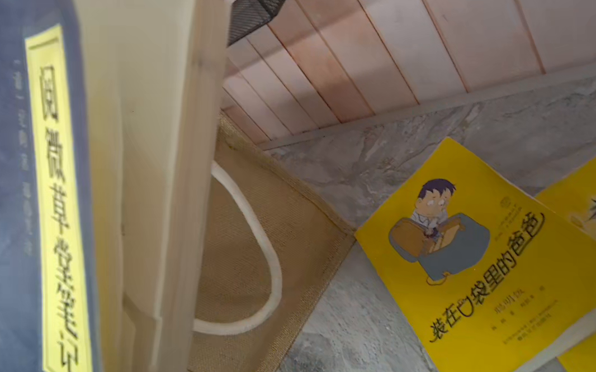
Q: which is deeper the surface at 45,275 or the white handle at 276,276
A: The white handle at 276,276
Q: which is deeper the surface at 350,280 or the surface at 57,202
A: The surface at 350,280
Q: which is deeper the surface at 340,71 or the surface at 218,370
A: The surface at 340,71
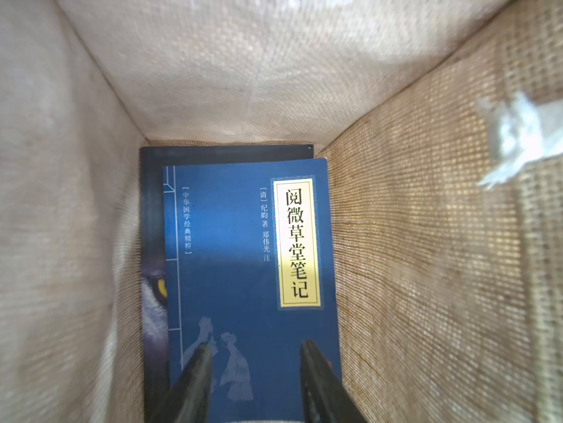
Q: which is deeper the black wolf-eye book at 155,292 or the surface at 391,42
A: The black wolf-eye book at 155,292
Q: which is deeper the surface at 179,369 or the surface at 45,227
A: The surface at 179,369
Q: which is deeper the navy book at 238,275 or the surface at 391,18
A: The navy book at 238,275
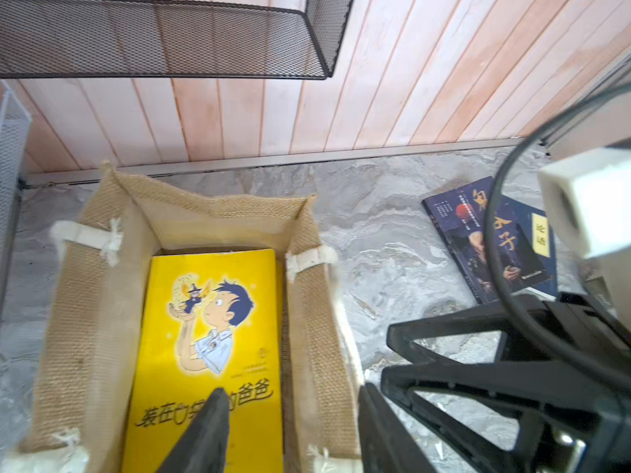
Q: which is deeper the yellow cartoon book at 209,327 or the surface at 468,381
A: The yellow cartoon book at 209,327
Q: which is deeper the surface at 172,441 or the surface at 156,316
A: The surface at 156,316
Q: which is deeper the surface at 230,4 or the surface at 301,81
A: The surface at 301,81
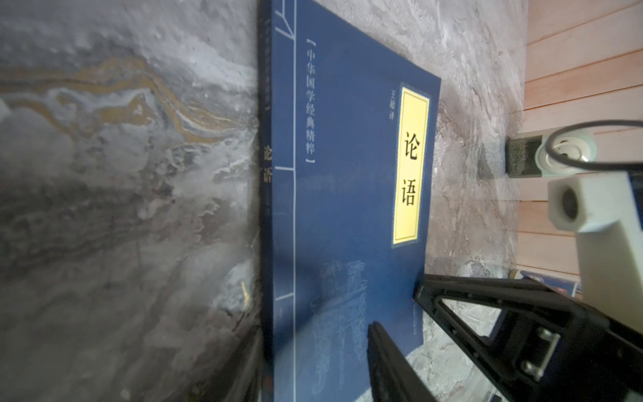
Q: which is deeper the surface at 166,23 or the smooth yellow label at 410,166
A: The smooth yellow label at 410,166
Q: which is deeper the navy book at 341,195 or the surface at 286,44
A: The navy book at 341,195
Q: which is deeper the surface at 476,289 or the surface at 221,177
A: The surface at 476,289
